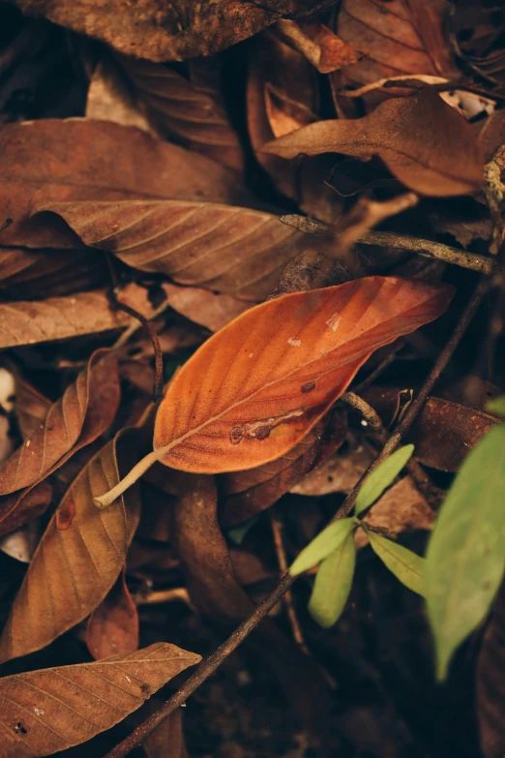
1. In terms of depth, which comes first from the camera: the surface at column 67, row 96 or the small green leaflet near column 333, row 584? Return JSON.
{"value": "small green leaflet near column 333, row 584"}
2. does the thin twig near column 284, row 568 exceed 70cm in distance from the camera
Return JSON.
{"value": false}
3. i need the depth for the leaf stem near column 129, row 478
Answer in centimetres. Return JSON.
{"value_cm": 30.2}
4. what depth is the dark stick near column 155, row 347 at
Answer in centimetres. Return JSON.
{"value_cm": 31.5}
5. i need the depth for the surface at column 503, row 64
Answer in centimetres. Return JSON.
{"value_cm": 33.3}
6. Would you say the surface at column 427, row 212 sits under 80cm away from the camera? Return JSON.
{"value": true}
